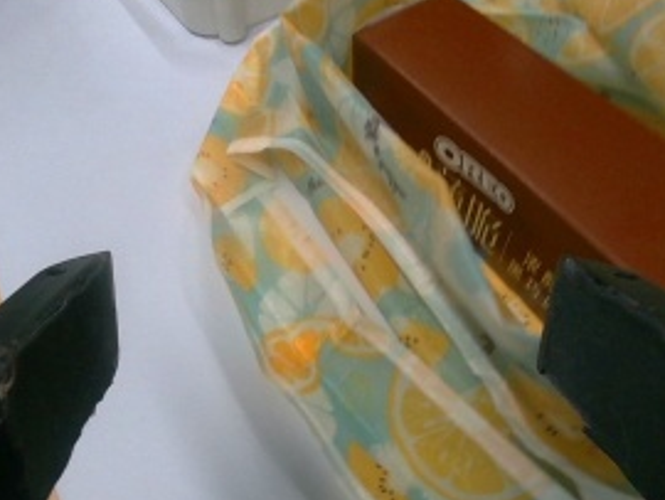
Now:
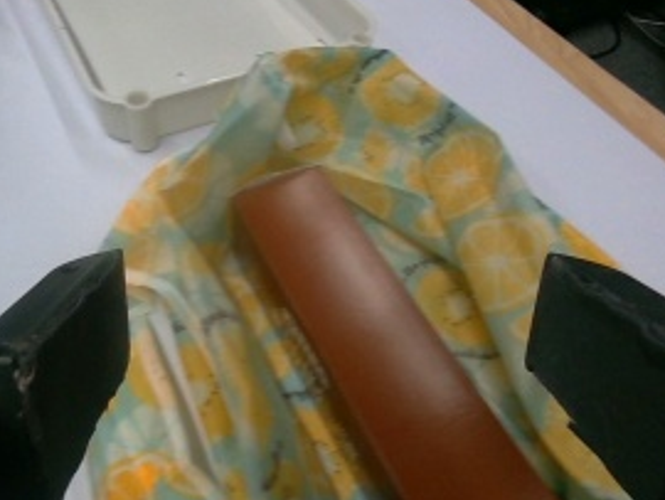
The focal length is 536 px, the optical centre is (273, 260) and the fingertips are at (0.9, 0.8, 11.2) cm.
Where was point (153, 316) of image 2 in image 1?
[278, 190]
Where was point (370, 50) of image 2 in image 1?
out of view
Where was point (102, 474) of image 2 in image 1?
[260, 339]
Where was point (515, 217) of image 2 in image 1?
out of view
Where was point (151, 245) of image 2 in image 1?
[266, 111]
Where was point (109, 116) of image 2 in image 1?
[194, 7]
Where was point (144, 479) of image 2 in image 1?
[303, 349]
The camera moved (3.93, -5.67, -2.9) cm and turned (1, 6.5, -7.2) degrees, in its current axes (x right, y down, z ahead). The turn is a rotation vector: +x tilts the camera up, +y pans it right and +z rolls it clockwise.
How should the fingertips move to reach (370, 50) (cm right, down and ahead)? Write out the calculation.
Match in image 1: out of view, so can't triangulate
Estimated depth ≈ 29.9 cm
Right of the camera = (x − centre x) × depth / focal length = (370 − 273) × 29.9 / 536 = 5.4 cm
Down from the camera = (y − centre y) × depth / focal length = (50 − 260) × 29.9 / 536 = -11.7 cm
Offset = (right, down, depth) − fingertips = (5.4, -11.7, 29.9) − (0.9, 0.8, 11.2) = (4.5, -12.5, 18.7) cm
Between the fingers? no
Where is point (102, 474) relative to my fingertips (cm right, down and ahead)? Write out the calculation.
Match in image 1: (260, 339)
Lens distortion: small
With the camera's turn undone = (260, 339) rotated by (-1, -6.5, 7.2) degrees = (188, 343)
Disparity in y = 343 − 474 = -131 px
Pixels from centre = 343 − 260 = 83 px
Depth = (focal length × move down − pixels from centre × move ahead) / disparity = (536 × (-5.67) − 83 × (-2.9)) / (-131) = (-3039.12 − (-240.7)) / (-131) = -2798.42 / (-131) = 21.4 cm
Right of the camera = (x − centre x) × depth / focal length = (102 − 273) × 21.4 / 536 = -6.8 cm
Down from the camera = (y − centre y) × depth / focal length = (474 − 260) × 21.4 / 536 = 8.5 cm
Offset = (right, down, depth) − fingertips = (-6.8, 8.5, 21.4) − (0.9, 0.8, 11.2) = (-7.7, 7.7, 10.2) cm
Between the fingers? no
